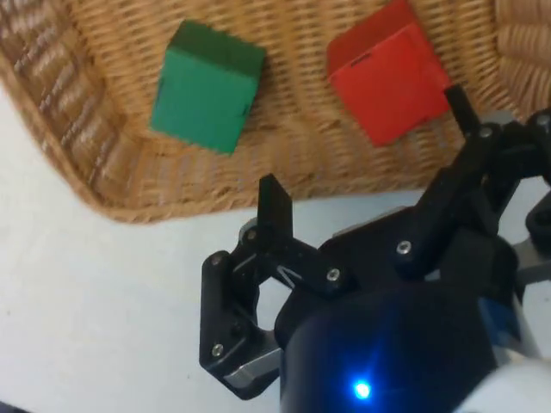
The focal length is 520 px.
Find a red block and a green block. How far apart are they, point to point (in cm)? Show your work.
Red block: pixel (389, 77), depth ≈ 26.3 cm
Green block: pixel (211, 70), depth ≈ 26.8 cm
Difference across the image ≈ 9.0 cm
Depth difference = 26.8 - 26.3 = 0.5 cm
Distance = sqrt(difference across the image^2 + depth difference^2) = sqrt(9.0^2 + 0.5^2) = 9.0 cm
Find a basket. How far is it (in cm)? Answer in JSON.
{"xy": [81, 60], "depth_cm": 32.0}
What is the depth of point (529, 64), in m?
0.274
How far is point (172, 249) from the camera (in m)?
0.434
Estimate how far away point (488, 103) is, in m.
0.314
